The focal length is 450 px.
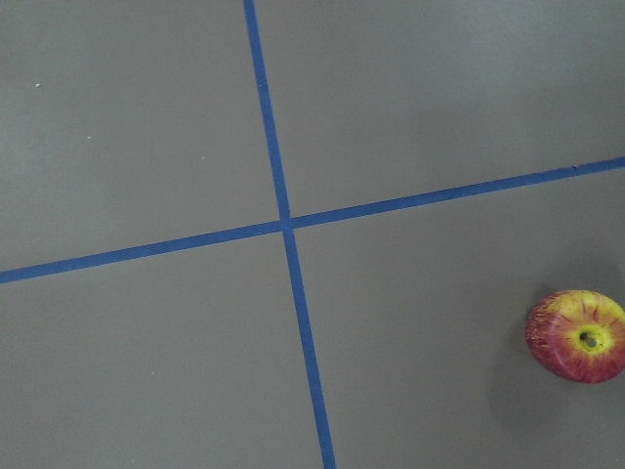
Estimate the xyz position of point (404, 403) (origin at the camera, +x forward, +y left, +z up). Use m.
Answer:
(0.378, -0.077, -0.139)

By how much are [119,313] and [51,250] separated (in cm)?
8.1

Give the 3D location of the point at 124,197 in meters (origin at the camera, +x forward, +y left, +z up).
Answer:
(0.398, 0.165, 0.034)

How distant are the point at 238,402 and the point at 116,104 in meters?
0.28

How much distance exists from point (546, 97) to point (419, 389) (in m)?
0.29

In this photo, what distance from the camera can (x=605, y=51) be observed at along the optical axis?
1.401 feet

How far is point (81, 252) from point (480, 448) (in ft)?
1.23

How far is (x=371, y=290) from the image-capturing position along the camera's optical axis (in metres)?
0.39

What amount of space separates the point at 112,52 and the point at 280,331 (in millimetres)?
298

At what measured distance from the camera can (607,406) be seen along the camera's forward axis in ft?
1.25

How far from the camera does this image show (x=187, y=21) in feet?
1.39

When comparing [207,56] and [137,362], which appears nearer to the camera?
[137,362]

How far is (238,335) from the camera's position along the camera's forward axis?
38.3 cm

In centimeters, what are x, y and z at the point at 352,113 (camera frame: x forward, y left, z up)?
(41.4, -3.6, 11.2)

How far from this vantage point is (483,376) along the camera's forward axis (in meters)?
0.38

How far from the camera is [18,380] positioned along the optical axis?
37.4cm

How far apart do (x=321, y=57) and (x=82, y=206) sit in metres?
0.25

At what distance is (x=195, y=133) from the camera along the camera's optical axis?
40.8 cm

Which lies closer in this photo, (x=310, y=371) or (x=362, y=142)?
(x=310, y=371)

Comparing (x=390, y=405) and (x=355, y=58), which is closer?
(x=390, y=405)

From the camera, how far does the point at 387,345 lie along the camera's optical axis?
0.38 m
